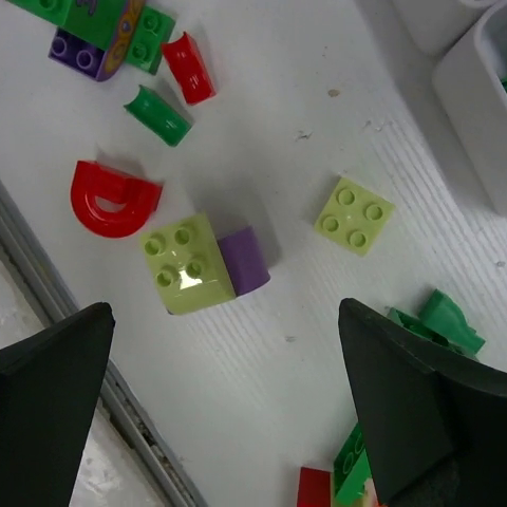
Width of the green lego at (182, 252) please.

3.4 centimeters.

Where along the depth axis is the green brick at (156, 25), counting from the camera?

22.2 centimeters.

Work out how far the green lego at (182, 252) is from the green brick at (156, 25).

12.6 centimeters.

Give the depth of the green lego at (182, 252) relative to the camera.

19.7 centimeters.

